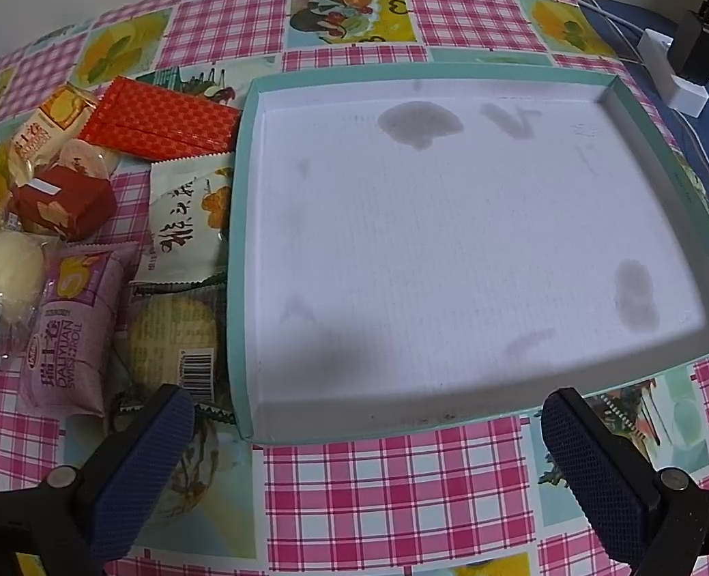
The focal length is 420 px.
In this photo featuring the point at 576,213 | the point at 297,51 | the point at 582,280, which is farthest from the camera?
the point at 297,51

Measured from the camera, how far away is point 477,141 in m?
0.265

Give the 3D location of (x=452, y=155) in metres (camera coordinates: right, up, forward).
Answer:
(0.064, 0.086, 0.259)

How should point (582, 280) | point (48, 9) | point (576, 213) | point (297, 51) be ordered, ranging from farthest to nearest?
point (48, 9) → point (297, 51) → point (576, 213) → point (582, 280)

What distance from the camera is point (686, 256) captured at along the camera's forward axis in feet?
0.723

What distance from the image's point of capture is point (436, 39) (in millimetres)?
327

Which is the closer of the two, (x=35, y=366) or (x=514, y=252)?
(x=35, y=366)

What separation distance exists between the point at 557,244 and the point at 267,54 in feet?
0.922

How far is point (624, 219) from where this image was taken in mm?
236

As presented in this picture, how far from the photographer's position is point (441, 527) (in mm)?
168

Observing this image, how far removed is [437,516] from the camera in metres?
0.170

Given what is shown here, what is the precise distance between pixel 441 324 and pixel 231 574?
0.163 metres

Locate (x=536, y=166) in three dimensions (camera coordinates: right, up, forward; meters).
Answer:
(0.123, 0.080, 0.255)

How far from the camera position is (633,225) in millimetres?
233

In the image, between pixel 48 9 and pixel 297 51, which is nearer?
pixel 297 51

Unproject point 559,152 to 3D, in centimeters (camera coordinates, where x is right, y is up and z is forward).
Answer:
(14.6, 9.5, 26.1)

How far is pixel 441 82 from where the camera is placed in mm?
275

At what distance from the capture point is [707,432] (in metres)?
0.173

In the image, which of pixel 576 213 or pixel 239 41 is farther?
pixel 239 41

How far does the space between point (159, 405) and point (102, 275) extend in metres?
0.148

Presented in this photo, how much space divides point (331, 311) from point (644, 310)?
0.184 m

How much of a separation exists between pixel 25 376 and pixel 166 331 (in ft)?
0.294

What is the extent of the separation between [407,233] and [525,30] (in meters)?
0.292
